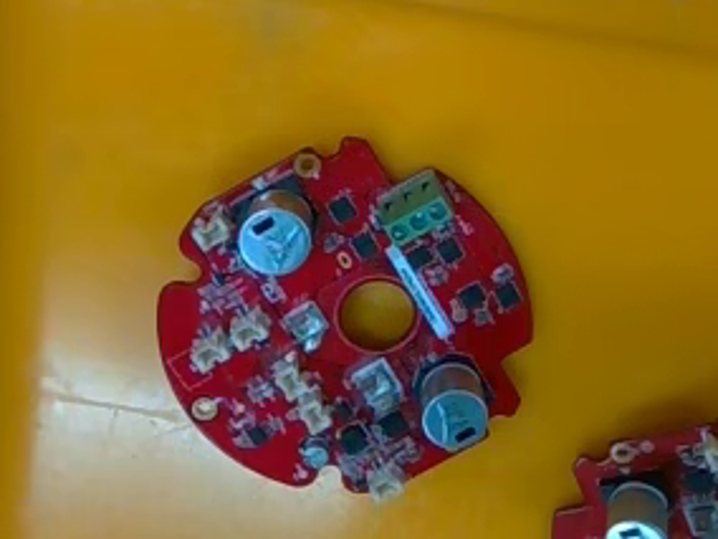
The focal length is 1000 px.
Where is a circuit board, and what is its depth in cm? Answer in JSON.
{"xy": [274, 373], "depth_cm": 24.8}
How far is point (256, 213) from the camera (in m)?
0.222
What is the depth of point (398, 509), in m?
0.279
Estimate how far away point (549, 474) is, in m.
0.273
